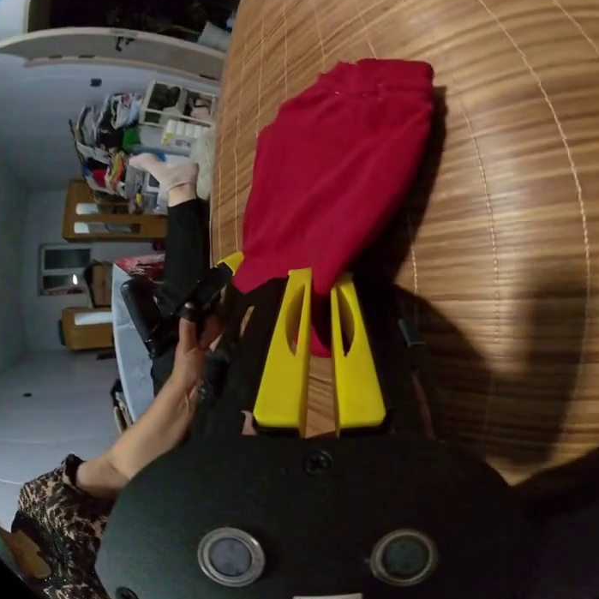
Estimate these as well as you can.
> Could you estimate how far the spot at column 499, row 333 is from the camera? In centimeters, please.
11.9 centimeters.
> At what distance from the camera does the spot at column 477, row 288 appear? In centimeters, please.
12.7 centimeters.
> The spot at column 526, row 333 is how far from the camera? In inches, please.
4.1 inches.
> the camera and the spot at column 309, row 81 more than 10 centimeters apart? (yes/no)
Yes.
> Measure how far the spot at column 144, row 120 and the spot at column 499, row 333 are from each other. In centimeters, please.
285.5 centimeters.
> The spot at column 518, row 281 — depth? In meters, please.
0.106 meters.
